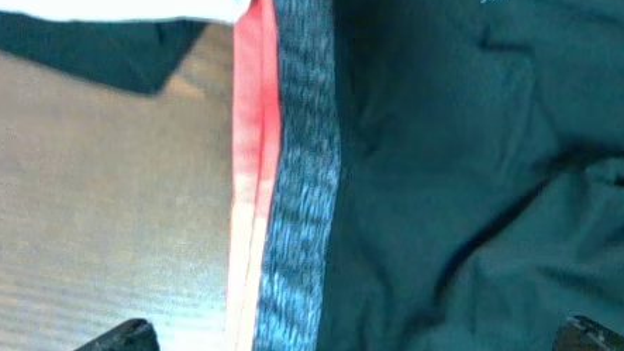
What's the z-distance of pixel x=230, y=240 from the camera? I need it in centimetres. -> 27.3 centimetres
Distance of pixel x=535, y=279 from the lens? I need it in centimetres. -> 28.2 centimetres
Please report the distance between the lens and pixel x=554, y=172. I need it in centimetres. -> 29.1 centimetres
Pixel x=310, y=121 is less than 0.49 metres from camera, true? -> yes
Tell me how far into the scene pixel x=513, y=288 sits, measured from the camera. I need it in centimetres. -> 28.0 centimetres
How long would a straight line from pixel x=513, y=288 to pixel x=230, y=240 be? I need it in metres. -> 0.179 metres
